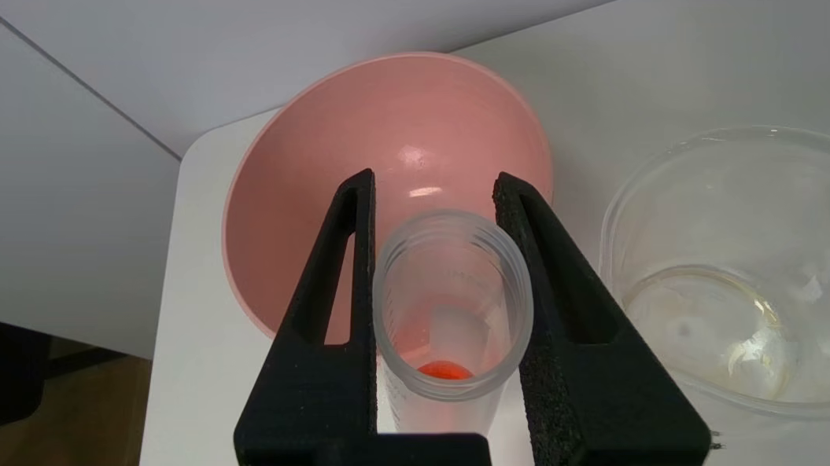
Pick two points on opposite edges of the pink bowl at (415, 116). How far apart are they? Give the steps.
Actual span ≈ 14.7 cm
Edges: (224, 243), (521, 97)
Span in the image = √((521 − 224)² + (243 − 97)²) = 331 px
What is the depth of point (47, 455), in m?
1.222
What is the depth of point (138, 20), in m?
0.288
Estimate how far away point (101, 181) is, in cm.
41.6
